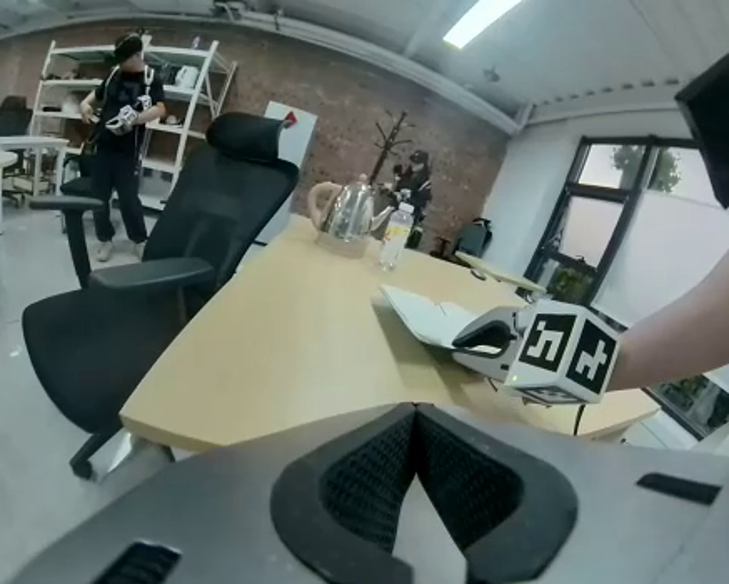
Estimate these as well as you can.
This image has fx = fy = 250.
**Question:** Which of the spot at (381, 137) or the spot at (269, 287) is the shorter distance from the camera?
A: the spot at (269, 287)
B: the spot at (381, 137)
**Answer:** A

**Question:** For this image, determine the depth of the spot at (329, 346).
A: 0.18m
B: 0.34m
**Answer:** B

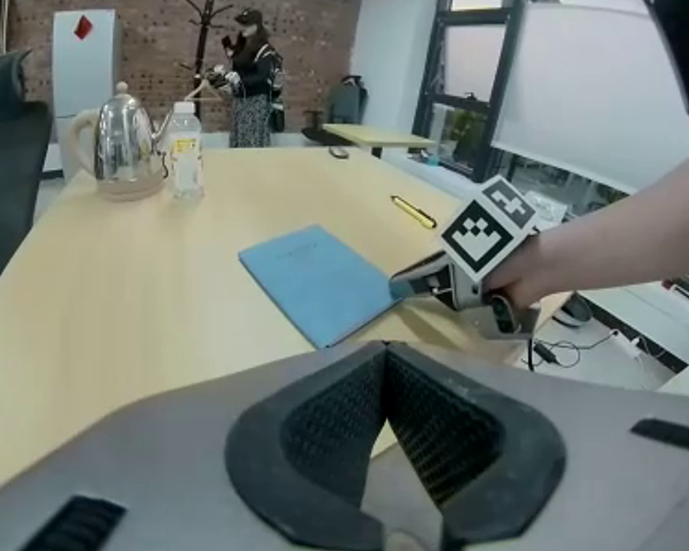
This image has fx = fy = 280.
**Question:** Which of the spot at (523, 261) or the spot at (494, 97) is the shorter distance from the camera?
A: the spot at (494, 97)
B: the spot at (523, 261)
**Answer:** B

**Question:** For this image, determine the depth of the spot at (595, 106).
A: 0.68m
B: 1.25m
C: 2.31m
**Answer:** B

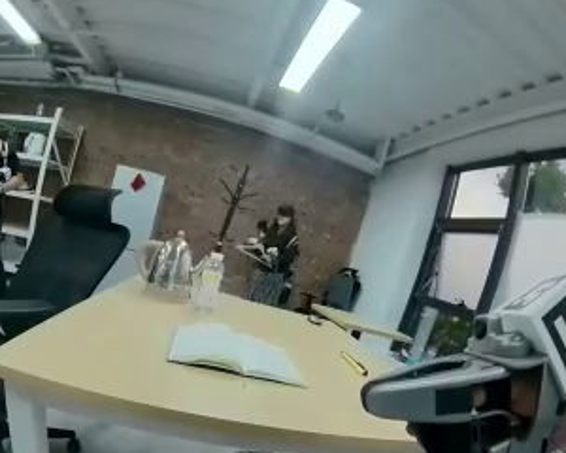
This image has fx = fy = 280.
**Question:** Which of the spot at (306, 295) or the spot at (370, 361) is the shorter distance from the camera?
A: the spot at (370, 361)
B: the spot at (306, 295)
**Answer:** A

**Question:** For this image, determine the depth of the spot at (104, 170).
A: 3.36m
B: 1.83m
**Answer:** A

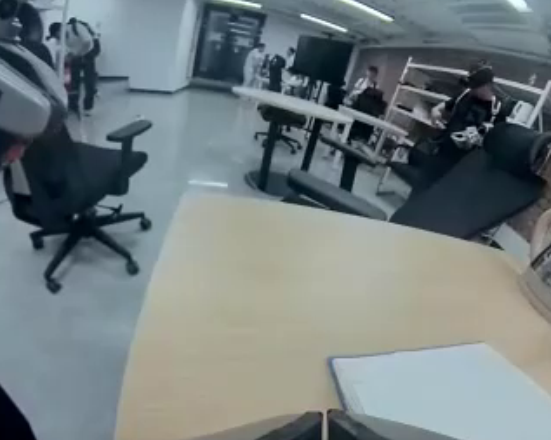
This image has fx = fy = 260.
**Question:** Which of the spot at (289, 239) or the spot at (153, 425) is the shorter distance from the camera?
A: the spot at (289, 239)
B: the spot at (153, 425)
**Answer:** B

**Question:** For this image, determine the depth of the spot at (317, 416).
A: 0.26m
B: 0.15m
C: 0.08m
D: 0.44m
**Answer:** C

